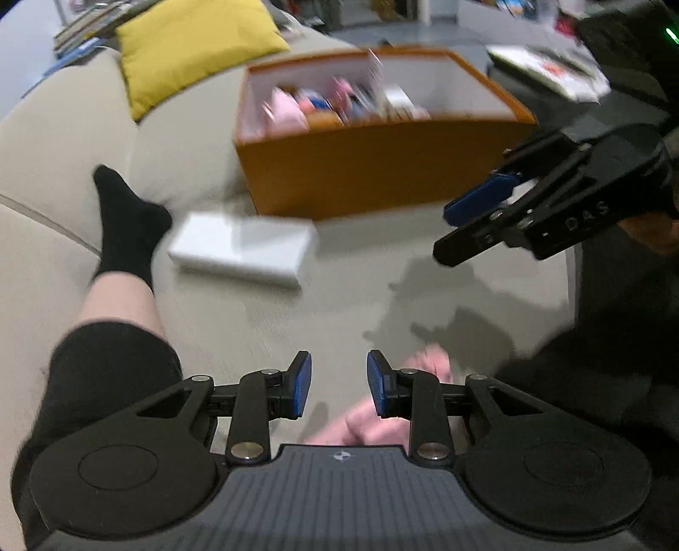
(1) What depth does the camera see the sofa at <382, 288> at, in cm? Just the number.
Solution: 28.9
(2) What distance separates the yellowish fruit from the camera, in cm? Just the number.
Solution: no yellowish fruit in view
(3) At what distance from the camera does the spot at pixel <523, 350> appear, in cm? Just the number.
Solution: 24.2
(4) Check whether the camera can see an orange box.
Solution: yes
(5) Can you tell me whether the spot at pixel <391, 152> or the spot at pixel <179, 82> is closer to the camera?
Solution: spot at pixel <391, 152>
